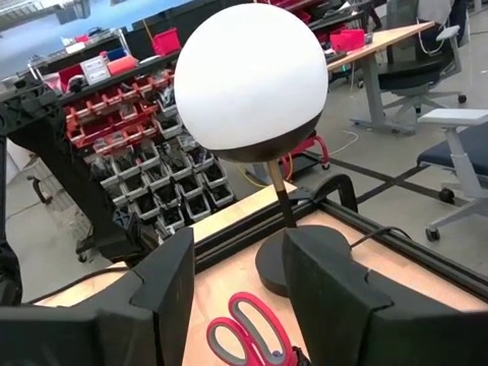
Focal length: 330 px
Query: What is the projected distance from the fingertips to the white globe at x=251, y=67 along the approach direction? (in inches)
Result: 11.4 in or so.
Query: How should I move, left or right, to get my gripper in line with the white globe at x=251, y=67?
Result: Easy: right.
